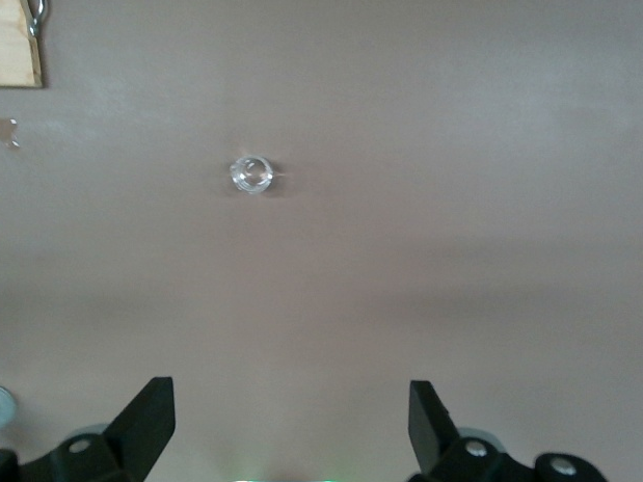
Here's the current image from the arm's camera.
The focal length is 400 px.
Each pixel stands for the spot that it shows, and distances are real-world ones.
- measured distance pixel <259, 284> to pixel <197, 404>: 23.0 cm
- pixel <197, 404> depth (from camera): 64.5 cm
- 3D distance between pixel <605, 137> and pixel <293, 350>: 55.8 cm
- estimated 3D distance, pixel <337, 43> to pixel <249, 197>: 24.0 cm
